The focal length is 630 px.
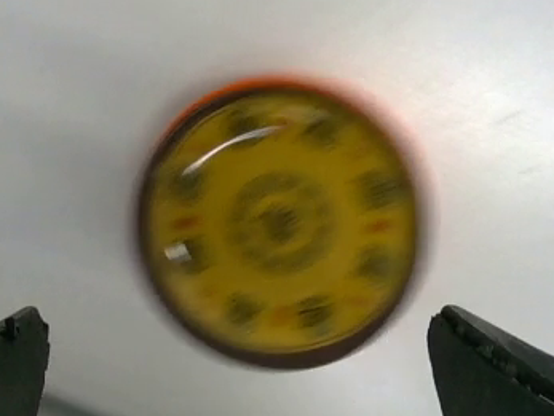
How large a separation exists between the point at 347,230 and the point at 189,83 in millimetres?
115

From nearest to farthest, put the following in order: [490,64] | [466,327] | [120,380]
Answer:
1. [466,327]
2. [490,64]
3. [120,380]

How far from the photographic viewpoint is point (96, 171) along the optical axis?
13.55 inches

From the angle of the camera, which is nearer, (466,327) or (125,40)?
(466,327)

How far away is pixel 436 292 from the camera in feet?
1.149

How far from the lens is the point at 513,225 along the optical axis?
1.119ft

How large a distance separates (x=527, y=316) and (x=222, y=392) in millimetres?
179

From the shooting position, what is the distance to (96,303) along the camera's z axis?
1.184 ft

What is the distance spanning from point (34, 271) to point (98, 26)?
0.474ft

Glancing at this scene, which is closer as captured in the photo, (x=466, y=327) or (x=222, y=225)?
(x=466, y=327)

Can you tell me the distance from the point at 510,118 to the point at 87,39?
22.5cm

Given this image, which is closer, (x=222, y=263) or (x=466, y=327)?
(x=466, y=327)

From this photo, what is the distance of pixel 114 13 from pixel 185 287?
152mm

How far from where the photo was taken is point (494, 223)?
0.341 meters

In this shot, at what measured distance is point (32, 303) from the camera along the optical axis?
362mm

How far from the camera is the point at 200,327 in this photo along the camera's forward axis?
35.2 centimetres

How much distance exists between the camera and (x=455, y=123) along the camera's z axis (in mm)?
331

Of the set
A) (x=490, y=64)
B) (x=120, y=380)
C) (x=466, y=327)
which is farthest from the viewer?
(x=120, y=380)

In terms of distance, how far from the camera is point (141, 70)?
0.332 m

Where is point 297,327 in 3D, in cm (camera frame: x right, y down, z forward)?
(1.1, 6.7, 35.0)

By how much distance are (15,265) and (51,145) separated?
7.5 centimetres

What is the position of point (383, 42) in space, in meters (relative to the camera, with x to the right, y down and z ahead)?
(0.054, -0.084, 0.325)

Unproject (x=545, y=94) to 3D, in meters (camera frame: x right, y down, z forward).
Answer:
(0.136, -0.058, 0.327)
